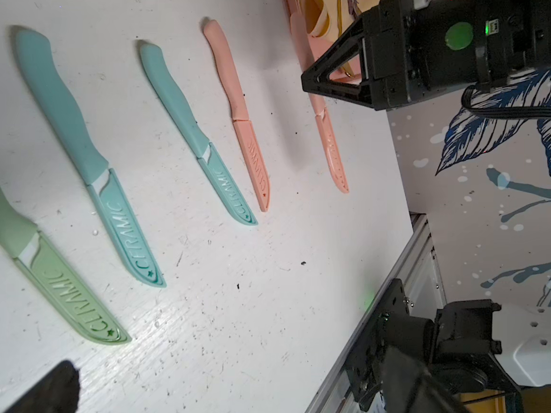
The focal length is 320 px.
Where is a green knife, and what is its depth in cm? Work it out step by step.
Pixel: (169, 94)
Endpoints: (142, 43), (244, 223)
Span in the image = √((244 − 142)² + (223 − 43)²) = 207 px
True span ≈ 16.1 cm
Distance = focal length × true span ÷ span in the image = 320 × 16.1 ÷ 207 = 24.9 cm
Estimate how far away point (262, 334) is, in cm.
30.1
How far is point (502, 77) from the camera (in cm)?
20.0
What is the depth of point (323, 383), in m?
0.36
